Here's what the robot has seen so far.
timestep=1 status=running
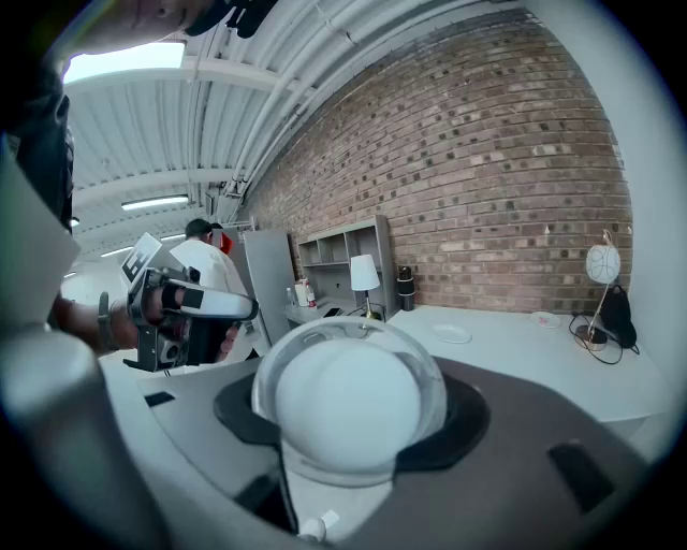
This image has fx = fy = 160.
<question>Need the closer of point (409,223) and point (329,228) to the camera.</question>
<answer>point (409,223)</answer>
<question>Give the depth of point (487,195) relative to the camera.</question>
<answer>approximately 58.7 centimetres</answer>
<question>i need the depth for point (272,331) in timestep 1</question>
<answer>approximately 166.2 centimetres</answer>
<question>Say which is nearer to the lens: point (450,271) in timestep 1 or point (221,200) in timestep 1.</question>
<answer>point (450,271) in timestep 1</answer>
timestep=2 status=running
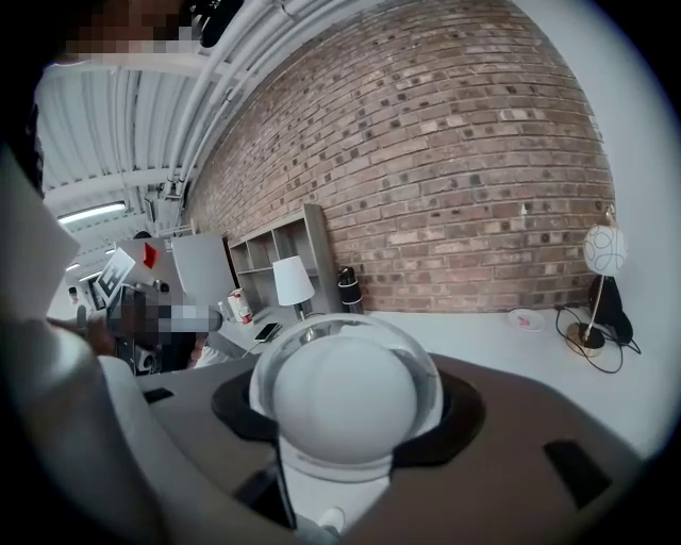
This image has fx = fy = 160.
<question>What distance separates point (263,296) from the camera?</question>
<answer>approximately 130.5 centimetres</answer>
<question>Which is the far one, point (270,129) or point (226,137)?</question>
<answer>point (226,137)</answer>
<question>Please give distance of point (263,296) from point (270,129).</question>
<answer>approximately 128.5 centimetres</answer>
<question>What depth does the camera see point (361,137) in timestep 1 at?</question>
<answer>approximately 96.2 centimetres</answer>
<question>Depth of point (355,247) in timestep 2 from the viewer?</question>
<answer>approximately 76.4 centimetres</answer>
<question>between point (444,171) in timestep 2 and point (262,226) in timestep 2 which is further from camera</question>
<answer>point (262,226) in timestep 2</answer>
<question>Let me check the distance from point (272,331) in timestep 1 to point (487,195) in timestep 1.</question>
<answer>approximately 210.3 centimetres</answer>
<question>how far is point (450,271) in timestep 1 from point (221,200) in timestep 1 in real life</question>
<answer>approximately 409.9 centimetres</answer>
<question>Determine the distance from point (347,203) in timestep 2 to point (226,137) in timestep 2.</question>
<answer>approximately 161.0 centimetres</answer>
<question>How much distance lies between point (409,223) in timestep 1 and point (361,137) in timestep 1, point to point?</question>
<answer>approximately 73.0 centimetres</answer>
